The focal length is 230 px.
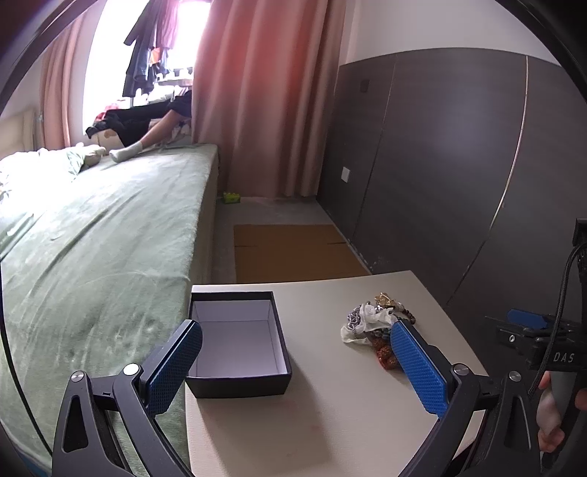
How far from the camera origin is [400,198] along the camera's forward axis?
35.24 inches

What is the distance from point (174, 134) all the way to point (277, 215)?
0.955 meters

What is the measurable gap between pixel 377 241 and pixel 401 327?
1.053 m

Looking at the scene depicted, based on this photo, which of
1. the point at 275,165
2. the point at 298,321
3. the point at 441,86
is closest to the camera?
the point at 298,321

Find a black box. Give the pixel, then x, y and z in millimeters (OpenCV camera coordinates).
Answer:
(239, 345), at (-70, 111, 259)

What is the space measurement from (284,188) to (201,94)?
934 mm

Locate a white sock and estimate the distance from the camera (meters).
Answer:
[127,151], 0.940 meters

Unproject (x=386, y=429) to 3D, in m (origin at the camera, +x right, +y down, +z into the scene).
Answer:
(0.103, 0.198, 0.186)

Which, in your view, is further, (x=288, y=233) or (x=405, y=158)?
(x=288, y=233)

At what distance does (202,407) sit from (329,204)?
1521mm

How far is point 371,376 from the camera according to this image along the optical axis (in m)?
0.247

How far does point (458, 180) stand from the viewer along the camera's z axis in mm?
592

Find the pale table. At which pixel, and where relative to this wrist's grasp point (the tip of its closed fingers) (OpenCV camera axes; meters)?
(330,422), offset (0.038, 0.146, 0.063)

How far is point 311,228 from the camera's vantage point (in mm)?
1429

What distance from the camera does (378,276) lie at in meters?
0.413

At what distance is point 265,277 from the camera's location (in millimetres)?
1007

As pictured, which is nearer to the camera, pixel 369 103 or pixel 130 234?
pixel 130 234

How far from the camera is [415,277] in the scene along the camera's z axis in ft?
1.382

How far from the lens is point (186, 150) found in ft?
3.651

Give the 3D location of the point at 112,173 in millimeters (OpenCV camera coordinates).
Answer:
(-888, -400, 775)

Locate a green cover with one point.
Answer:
[92,250]

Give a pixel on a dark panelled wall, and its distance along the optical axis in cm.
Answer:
(459,165), 57.7 cm
